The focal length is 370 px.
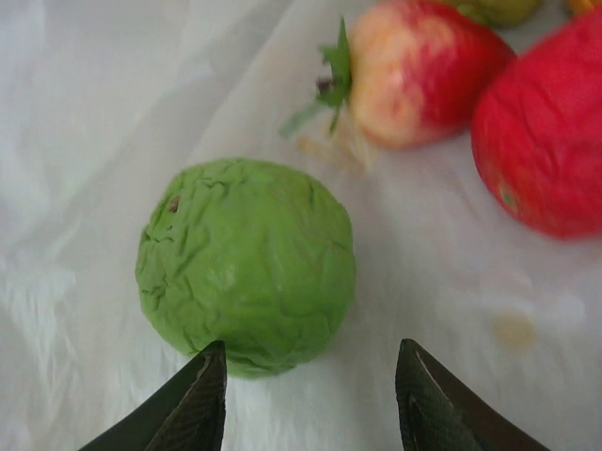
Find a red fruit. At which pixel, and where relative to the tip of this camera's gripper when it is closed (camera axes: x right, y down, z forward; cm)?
(546, 142), offset (6.1, -5.6, -0.1)

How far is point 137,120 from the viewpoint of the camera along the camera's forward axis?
24.8 cm

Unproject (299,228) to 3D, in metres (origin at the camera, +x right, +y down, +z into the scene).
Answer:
(-0.001, 0.001, 0.103)

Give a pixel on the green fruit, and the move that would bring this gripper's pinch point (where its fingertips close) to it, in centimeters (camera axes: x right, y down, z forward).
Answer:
(246, 264), offset (-1.7, -2.5, 0.2)

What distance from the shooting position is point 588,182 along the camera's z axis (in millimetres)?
91

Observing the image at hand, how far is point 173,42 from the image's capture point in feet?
0.926

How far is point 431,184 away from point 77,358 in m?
0.181

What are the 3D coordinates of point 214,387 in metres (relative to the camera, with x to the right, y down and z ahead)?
(-0.020, 0.037, 0.083)

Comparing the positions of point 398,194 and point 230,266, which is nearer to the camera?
point 230,266

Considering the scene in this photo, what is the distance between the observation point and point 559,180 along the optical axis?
3.69 inches

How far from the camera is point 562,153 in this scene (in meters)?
0.092

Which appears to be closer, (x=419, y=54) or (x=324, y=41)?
(x=419, y=54)

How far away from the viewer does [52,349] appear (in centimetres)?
18.2

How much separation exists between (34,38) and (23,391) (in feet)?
1.175

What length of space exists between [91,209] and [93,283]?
0.171 feet

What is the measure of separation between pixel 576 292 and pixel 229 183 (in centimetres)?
11.4

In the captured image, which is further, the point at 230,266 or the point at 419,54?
the point at 419,54

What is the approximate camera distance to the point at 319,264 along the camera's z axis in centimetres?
10.3

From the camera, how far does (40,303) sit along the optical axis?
20.0 centimetres
